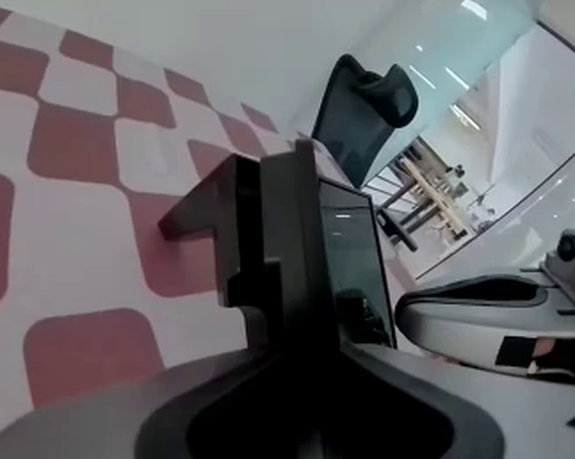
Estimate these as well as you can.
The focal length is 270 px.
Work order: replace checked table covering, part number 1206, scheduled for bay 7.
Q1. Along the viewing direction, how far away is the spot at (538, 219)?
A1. 54 in

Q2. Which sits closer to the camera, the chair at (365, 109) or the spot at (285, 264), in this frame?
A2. the spot at (285, 264)

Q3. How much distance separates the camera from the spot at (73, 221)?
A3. 6 in

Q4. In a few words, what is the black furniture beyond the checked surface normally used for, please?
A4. Sitting on

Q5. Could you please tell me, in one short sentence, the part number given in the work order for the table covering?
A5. The part number for the table covering is 1206.

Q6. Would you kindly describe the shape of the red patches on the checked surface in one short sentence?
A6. The red patches are roughly square with rounded corners.

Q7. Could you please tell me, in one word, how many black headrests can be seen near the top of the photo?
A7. One

